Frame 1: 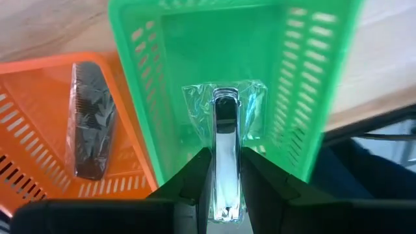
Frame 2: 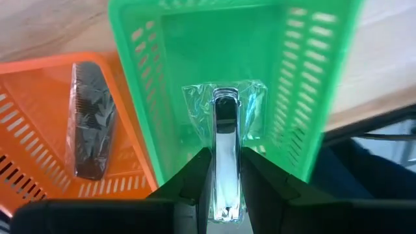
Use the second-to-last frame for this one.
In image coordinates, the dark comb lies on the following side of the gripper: left.
